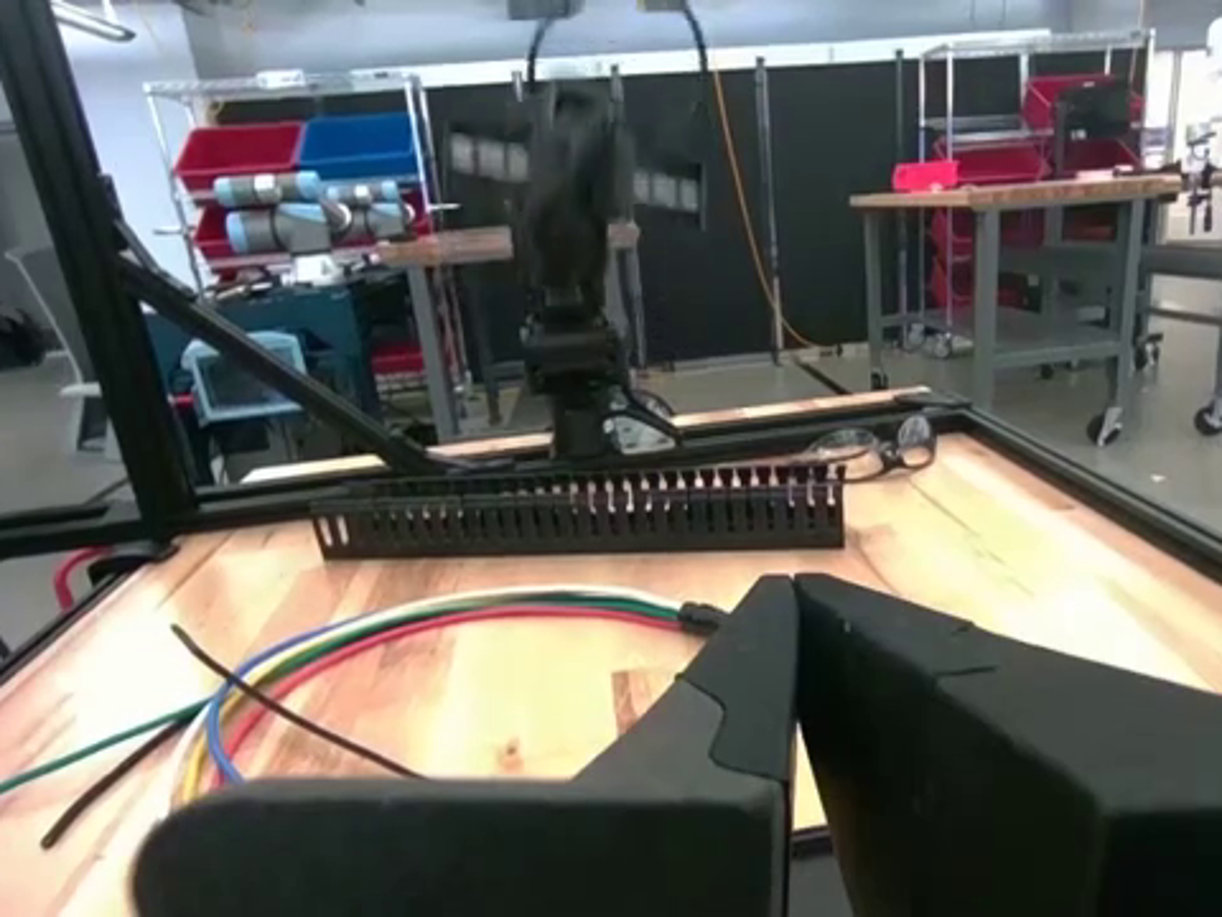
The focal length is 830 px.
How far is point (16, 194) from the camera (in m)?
4.110
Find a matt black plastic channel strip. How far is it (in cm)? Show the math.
Pixel: (744, 508)
Edge pixels: (314, 517), (841, 505)
Apparent size = √((841 − 314)² + (517 − 505)²) = 527 px
Physical size ≈ 40.3 cm
Distance from the camera = focal length × physical size ÷ apparent size = 830 × 40.3 ÷ 527 = 63.5 cm
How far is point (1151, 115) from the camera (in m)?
4.470
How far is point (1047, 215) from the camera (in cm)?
375.6
